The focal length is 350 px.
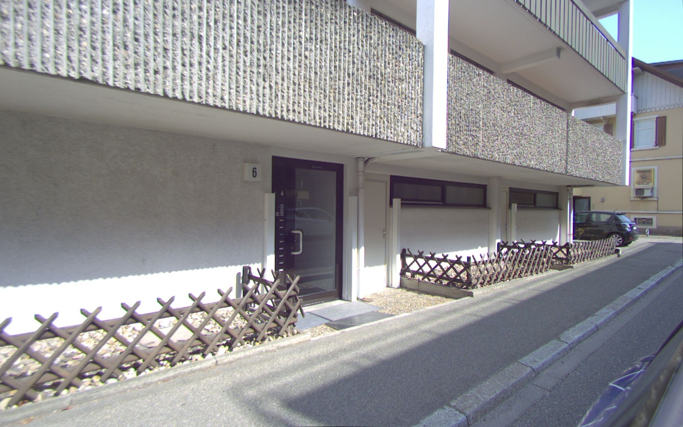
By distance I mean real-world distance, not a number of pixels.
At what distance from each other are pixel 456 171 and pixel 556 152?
2013 millimetres

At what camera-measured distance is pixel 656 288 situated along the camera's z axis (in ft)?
22.9

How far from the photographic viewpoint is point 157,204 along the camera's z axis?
4.00m

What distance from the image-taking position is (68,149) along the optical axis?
3.50 metres

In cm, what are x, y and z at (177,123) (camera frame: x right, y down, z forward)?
(-170, -88, 377)

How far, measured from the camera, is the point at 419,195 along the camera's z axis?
7.42 metres

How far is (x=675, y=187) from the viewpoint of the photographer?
68.9 ft

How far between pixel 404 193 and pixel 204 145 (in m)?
4.11

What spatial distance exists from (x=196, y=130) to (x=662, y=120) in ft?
91.3

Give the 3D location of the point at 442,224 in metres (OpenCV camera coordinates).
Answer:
(2.34, 0.32, 7.81)

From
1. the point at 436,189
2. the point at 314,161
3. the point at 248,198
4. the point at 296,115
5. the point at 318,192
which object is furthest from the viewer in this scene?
the point at 436,189

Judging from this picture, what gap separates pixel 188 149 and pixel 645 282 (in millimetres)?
8791

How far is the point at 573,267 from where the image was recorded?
850cm

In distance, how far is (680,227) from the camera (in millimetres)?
20786

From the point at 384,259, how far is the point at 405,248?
51 cm

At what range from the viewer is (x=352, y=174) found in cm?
590

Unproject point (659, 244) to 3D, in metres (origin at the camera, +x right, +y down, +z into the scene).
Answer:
(13.56, 1.42, 14.85)

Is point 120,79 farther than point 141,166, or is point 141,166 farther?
point 141,166

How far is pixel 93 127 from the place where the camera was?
362 cm

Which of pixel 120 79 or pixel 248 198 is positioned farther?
pixel 248 198

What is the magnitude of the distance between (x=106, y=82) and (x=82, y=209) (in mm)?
1743

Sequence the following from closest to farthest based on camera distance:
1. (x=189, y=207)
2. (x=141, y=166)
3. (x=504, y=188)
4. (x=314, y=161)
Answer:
(x=141, y=166), (x=189, y=207), (x=314, y=161), (x=504, y=188)

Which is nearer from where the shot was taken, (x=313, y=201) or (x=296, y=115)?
(x=296, y=115)
